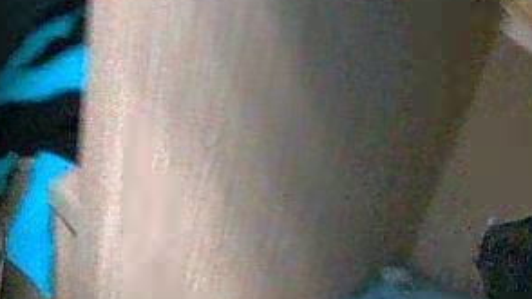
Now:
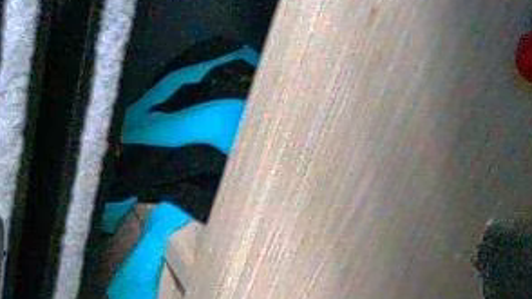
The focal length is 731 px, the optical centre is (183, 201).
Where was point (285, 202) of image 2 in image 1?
[147, 124]
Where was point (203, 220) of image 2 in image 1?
[78, 160]
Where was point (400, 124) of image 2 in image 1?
[243, 30]
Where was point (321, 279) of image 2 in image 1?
[204, 198]
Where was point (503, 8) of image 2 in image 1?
out of view
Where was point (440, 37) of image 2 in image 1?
out of view
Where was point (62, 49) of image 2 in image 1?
out of view
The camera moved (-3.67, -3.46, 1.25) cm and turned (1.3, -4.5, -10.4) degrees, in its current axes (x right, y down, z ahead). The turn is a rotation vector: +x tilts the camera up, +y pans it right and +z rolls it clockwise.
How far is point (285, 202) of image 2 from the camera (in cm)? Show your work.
Match in image 1: (147, 124)
Lens distortion: small
Corrected for the turn = (147, 124) rotated by (-1.3, 4.5, 10.4) degrees = (217, 141)
Shift in x = 217 - 285 = -68 px
Pixels from centre = 217 - 183 = 34 px
Depth = (focal length * move right - pixels from centre * move ahead) / shift = (731 * (-3.67) - 34 * 1.25) / (-68) = (-2682.77 - 42.5) / (-68) = -2725.27 / (-68) = 40.1 cm
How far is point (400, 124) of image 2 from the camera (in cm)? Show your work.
Match in image 1: (243, 30)
Lens distortion: small
Corrected for the turn = (243, 30) rotated by (-1.3, 4.5, 10.4) degrees = (329, 64)
Shift in x = 329 - 400 = -71 px
Pixels from centre = 329 - 183 = 146 px
Depth = (focal length * move right - pixels from centre * move ahead) / shift = (731 * (-3.67) - 146 * 1.25) / (-71) = (-2682.77 - 182.5) / (-71) = -2865.27 / (-71) = 40.4 cm
